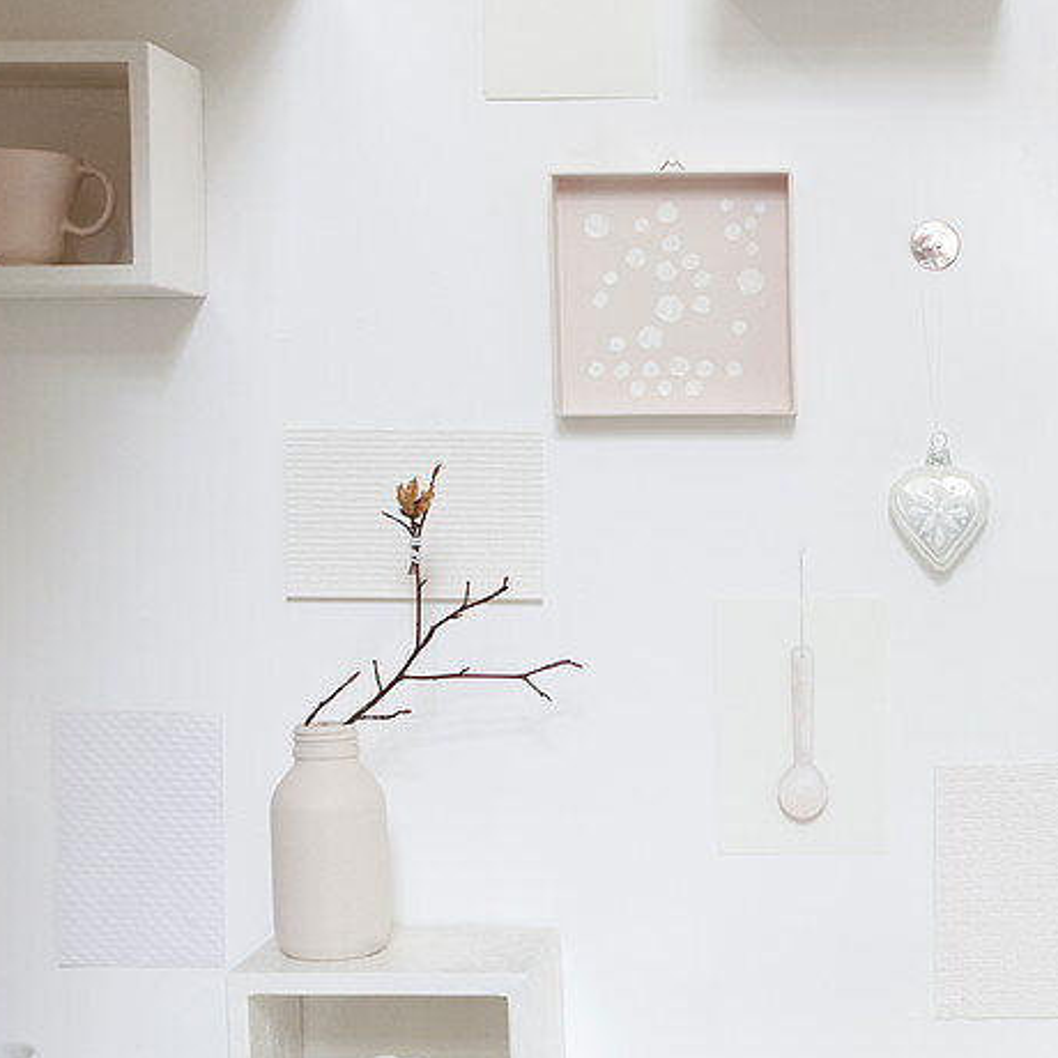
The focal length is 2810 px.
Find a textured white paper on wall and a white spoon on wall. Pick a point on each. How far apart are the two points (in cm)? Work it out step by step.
Textured white paper on wall: pixel (456, 523), depth ≈ 163.4 cm
White spoon on wall: pixel (803, 767), depth ≈ 163.0 cm
Difference in the image plane ≈ 24.7 cm
Depth difference = 163.4 - 163.0 = 0.4 cm
Distance = √(difference in the image plane² + depth difference²) = √(24.7² + 0.4²) = 24.7 cm
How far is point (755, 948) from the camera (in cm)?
164.4
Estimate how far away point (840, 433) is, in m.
1.626
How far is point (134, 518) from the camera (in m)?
1.641
